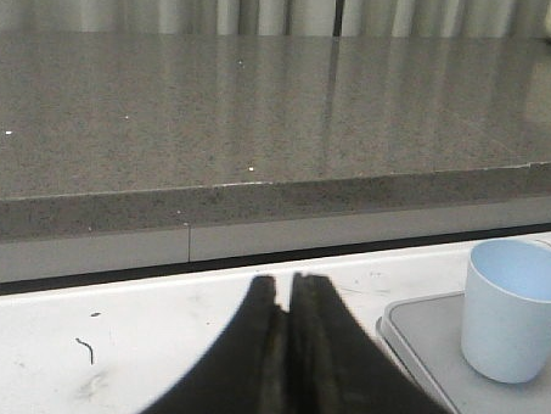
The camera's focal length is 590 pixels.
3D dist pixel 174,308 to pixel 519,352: 29.5 cm
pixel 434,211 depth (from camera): 65.4 cm
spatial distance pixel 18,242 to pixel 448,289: 40.7 cm
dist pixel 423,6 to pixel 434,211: 76.1 cm
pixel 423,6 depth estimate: 126.2 cm
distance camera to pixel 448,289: 59.9 cm
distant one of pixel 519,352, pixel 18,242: Pixel 18,242
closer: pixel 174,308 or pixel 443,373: Pixel 443,373
